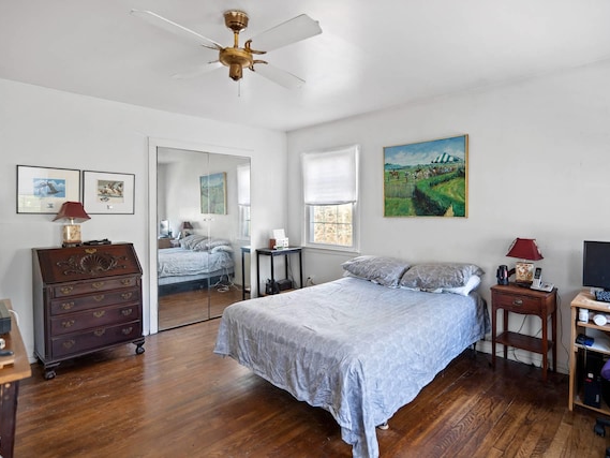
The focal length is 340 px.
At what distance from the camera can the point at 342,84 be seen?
3.17 m

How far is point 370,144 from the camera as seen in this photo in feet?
13.8

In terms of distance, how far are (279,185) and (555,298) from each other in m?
3.70

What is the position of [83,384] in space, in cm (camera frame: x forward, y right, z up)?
(288, -182, -128)

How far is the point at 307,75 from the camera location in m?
2.97

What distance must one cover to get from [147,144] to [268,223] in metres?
1.91

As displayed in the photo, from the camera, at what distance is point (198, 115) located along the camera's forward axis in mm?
4268

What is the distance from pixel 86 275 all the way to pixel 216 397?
166cm

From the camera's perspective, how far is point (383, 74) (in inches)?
116

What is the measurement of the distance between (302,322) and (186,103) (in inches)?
109

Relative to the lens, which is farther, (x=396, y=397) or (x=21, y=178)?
(x=21, y=178)

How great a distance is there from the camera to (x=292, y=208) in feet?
17.3

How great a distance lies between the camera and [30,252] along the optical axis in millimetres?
3293

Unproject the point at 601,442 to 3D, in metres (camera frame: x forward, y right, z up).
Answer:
(2.01, 1.78, -1.28)

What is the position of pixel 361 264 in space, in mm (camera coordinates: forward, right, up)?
(3785, 633, -391)

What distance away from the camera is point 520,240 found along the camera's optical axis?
2891mm

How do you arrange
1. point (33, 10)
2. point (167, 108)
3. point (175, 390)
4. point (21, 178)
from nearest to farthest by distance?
point (33, 10), point (175, 390), point (21, 178), point (167, 108)

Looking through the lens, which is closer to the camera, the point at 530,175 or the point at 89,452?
the point at 89,452

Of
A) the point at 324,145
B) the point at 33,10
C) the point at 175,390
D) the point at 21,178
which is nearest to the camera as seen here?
the point at 33,10

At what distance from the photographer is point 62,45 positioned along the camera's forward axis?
248 cm

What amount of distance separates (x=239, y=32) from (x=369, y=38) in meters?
0.86

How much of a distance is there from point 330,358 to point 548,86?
9.52 feet

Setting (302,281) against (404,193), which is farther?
(302,281)
